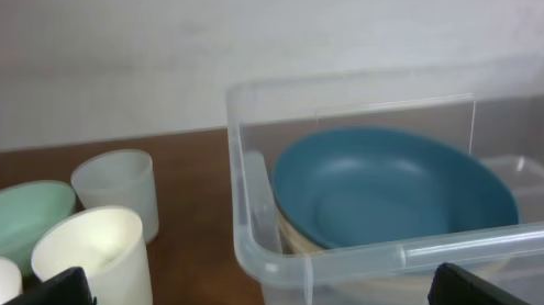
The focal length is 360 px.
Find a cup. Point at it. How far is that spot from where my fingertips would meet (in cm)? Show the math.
Where the fingertips would meet: at (261, 284), depth ≈ 9.5 cm
Cup: at (93, 241), depth ≈ 29.4 cm
Forward = object depth − fingertip depth = 29.4 − 9.5 = 19.9 cm
Right of the fingertips ≈ -14.1 cm
Down from the fingertips ≈ 3.5 cm
Distance = √(forward² + right² + down²) = √(19.9² + (-14.1)² + 3.5²) = 24.6 cm
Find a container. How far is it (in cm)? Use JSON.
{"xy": [521, 109], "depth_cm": 42.8}
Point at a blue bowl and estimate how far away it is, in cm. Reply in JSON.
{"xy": [375, 184], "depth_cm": 37.8}
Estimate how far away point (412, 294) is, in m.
0.18
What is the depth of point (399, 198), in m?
0.36
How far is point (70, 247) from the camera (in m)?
0.28
